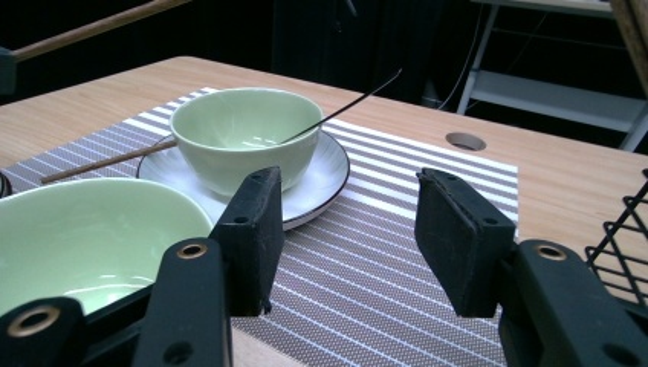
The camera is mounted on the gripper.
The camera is one hundred eighty-two millimetres above the work surface.
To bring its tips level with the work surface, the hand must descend one hundred fourteen millimetres.
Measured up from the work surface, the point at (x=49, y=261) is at fifty-one millimetres.
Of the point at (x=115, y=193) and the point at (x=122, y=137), the point at (x=122, y=137) is lower.
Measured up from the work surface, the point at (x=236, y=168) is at fifty-seven millimetres.
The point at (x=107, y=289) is thirty-one millimetres above the work surface.
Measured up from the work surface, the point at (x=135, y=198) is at seventy-six millimetres.
